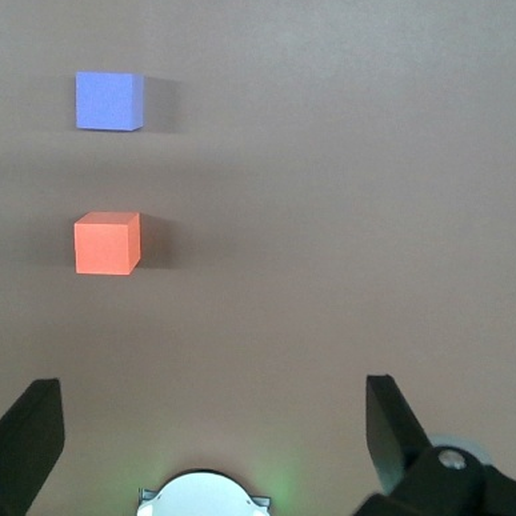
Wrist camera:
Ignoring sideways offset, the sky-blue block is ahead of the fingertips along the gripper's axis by 408 mm.
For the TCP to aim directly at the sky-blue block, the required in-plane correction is 134 mm left and 120 mm up.
